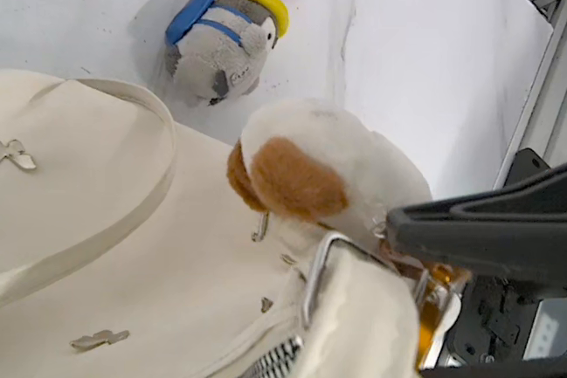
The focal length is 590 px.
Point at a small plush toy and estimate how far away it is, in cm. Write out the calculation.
Pixel: (224, 32)
Endpoints: (185, 5), (269, 52)
Size in the image = √((269 - 185)² + (52 - 5)²) = 96 px
Real size ≈ 6.2 cm
Distance from the camera = focal length · real size / size in the image = 590 · 6.2 / 96 = 38.1 cm
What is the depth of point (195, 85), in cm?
38.2
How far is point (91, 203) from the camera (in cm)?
31.4
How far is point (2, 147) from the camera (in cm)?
31.4
